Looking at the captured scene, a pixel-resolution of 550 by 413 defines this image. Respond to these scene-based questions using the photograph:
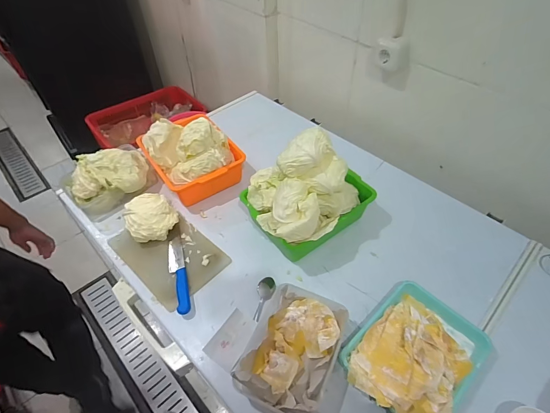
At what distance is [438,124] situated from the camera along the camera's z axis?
1043 mm

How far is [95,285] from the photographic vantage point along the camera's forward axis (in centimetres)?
192.1

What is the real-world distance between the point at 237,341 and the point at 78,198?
0.63m

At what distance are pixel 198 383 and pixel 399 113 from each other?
1.45m

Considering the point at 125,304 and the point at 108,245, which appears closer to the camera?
the point at 125,304

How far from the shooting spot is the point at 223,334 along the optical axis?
0.69 m

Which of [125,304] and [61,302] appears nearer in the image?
[125,304]

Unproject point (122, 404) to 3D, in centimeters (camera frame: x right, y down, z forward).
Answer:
(-69.8, 91.0, 142.9)

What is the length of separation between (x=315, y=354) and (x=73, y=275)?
5.675 feet

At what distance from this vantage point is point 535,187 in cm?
91.9

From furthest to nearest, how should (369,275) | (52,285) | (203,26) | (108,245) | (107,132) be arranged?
(107,132)
(203,26)
(52,285)
(108,245)
(369,275)

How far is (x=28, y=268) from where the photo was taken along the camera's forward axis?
118.4cm

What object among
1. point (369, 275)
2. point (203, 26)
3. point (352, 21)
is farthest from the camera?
point (203, 26)

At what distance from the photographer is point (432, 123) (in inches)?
41.56

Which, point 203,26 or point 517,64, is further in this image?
point 203,26

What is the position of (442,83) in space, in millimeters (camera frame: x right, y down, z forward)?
(494, -358, 952)

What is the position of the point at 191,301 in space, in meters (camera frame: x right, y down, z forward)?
(-0.200, 0.232, 0.762)

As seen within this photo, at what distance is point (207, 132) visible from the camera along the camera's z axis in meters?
0.89

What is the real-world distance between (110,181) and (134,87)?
177.1 cm

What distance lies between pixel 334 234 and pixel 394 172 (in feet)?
1.12

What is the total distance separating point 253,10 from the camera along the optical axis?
1.31 metres

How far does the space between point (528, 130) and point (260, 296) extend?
865 mm

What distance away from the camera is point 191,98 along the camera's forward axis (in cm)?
227.9
